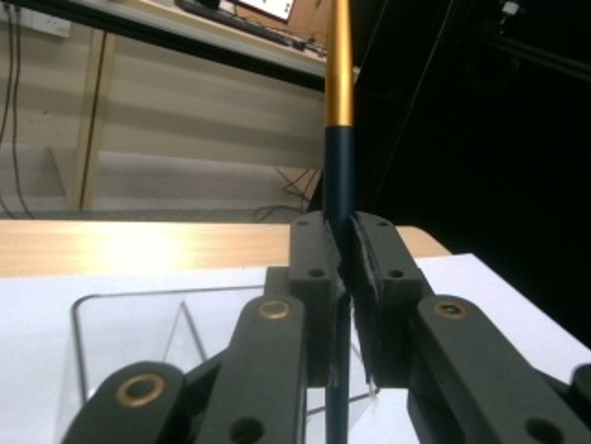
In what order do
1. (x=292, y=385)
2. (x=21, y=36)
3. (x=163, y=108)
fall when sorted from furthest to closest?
(x=163, y=108)
(x=21, y=36)
(x=292, y=385)

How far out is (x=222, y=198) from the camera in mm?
1952

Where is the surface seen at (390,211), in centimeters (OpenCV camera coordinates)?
(38.6, -4.1, 161.9)

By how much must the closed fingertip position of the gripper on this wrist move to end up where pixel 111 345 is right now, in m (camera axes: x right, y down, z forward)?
(-0.079, 0.038, 0.034)

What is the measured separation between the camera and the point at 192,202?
1.85 m

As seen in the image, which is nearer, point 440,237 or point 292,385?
point 292,385

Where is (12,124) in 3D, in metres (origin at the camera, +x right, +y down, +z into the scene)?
(-0.810, -0.277, 1.148)

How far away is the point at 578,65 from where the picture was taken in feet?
3.48

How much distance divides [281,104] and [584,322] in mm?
1288

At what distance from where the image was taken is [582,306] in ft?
3.46

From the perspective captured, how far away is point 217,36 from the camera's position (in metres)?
1.34

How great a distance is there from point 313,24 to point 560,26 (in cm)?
125.7

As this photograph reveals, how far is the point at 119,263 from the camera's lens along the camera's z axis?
1.137ft

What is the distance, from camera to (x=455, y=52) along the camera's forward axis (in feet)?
4.49

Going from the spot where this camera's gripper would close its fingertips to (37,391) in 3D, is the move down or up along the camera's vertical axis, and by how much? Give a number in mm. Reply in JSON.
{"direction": "down", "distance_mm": 83}

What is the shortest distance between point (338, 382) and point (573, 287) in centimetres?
124.2

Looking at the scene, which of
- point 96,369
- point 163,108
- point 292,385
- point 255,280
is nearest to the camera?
point 292,385

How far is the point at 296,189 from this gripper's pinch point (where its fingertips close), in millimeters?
2175

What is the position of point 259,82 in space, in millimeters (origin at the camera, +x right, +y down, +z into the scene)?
(-139, -542, 1557)

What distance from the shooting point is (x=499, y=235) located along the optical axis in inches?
49.27

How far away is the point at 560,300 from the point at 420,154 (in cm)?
68.6

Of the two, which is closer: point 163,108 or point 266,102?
point 163,108

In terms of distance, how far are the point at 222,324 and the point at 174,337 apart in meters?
0.02

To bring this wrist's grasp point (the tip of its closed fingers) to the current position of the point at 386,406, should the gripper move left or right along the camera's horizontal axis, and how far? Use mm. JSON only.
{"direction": "right", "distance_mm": 57}

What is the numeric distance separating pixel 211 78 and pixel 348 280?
1481 millimetres

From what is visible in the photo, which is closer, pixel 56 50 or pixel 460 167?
pixel 56 50

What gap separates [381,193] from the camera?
5.430 ft
